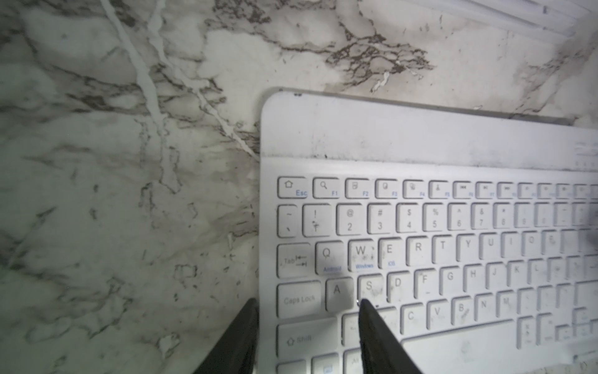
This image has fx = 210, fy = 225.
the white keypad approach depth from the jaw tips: 2cm
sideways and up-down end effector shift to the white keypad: 6cm to the right and 2cm up
